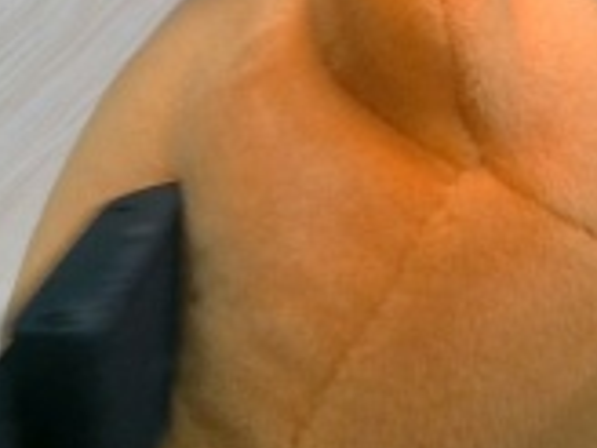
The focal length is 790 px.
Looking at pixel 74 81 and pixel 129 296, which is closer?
pixel 129 296

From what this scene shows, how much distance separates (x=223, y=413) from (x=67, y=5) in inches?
10.90

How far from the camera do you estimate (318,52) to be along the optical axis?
86mm

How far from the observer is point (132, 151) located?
0.097m

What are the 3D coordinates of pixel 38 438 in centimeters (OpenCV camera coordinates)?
(-2.2, 1.8, 6.9)

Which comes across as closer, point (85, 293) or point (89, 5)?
point (85, 293)

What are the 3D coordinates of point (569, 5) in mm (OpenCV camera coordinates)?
(30, -24, 83)

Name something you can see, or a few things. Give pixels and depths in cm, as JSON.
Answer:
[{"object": "plush", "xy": [380, 296], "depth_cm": 8.0}]

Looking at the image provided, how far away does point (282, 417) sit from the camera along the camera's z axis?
0.265 ft

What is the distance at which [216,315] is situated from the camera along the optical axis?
0.280 feet

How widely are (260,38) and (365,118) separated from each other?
0.052 feet

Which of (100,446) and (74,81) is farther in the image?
(74,81)

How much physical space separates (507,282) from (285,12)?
0.039 metres

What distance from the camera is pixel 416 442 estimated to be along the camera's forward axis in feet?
0.259

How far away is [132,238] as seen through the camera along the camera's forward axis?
0.080 metres

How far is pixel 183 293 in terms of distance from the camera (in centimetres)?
8.8

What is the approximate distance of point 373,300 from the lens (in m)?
0.080
